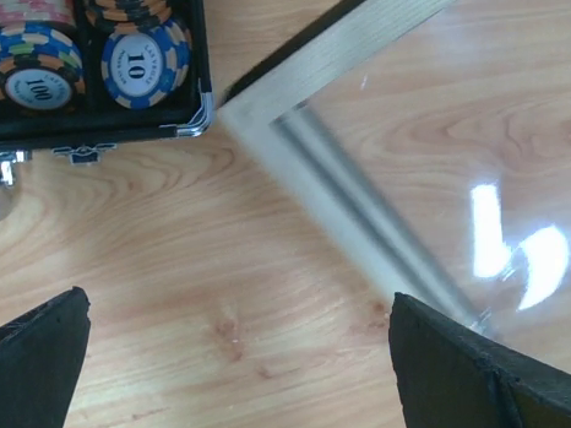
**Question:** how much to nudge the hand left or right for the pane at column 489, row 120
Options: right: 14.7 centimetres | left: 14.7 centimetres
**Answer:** right: 14.7 centimetres

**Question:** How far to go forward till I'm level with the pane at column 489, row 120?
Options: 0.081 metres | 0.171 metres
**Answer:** 0.171 metres

